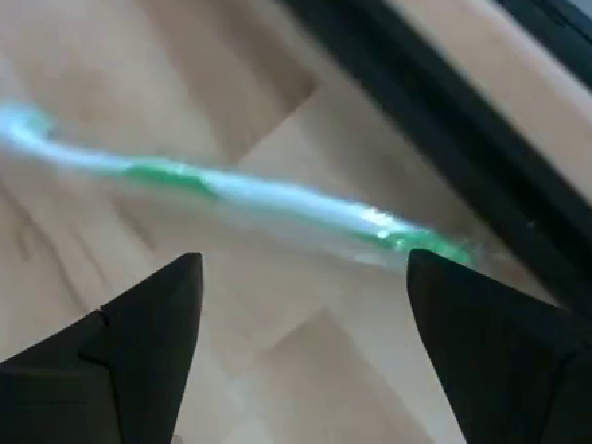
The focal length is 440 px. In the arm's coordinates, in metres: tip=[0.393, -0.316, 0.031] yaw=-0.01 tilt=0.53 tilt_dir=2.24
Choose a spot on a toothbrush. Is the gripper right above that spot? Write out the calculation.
Toothbrush: pixel (12, 124)
Spot straight below the gripper: (340, 263)
Error right in the image ≈ -0.127 m
Error up in the image ≈ 0.052 m
Image right, in the arm's axes = (cos(yaw), sin(yaw)) = (cos(-0.01), sin(-0.01)) = (1.000, -0.010)
Image up, in the arm's axes = (-sin(yaw), cos(yaw)) = (0.010, 1.000)
Move = error right × image right + error up × image up = -0.127 × (1.000, -0.010) + 0.052 × (0.010, 1.000) = (-0.126, 0.053) m
Target = tip + move = (0.393, -0.316) + (-0.126, 0.053) = (0.267, -0.263) m
Distance to move = √((-0.126)² + 0.053²) = 0.137 m
Lined up (within 0.02 m)? 0.137 ≥ 0.02, so no
